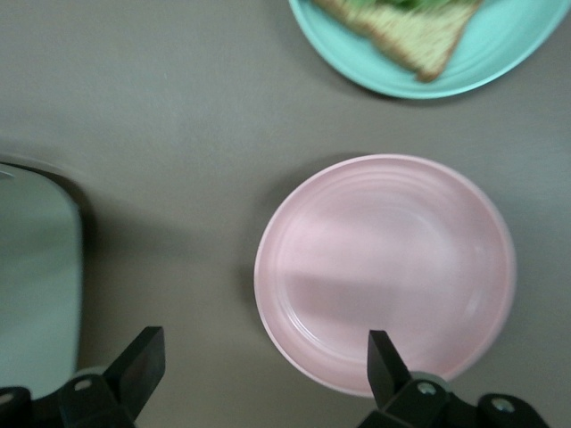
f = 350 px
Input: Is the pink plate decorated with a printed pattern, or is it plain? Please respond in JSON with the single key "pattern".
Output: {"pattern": "plain"}
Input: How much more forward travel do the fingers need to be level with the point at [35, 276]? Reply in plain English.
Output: Along the tool axis, the point at [35, 276] sits beyond the tool tip by 7.1 cm.
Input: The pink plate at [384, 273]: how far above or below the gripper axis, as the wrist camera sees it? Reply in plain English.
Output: To line the gripper up with the pink plate at [384, 273] in its own frame, it must move 0.4 cm up.
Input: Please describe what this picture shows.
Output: The picture shows an empty pink plate on a grey surface, with a turquoise plate holding bread and something green at the top, a pale green object with a rounded corner at the left, and black gripper fingers at the bottom.
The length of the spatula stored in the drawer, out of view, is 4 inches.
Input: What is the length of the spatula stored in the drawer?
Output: 4 inches
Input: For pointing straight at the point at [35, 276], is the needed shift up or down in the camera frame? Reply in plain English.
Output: Aiming the end effector at the point at [35, 276] requires, in the camera image, a move up.
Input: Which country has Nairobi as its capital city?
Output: Kenya
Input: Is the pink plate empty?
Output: Yes, it is empty.
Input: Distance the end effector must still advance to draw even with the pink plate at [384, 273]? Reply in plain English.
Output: The along-axis distance from the fingertips to the pink plate at [384, 273] works out to 12.8 cm.
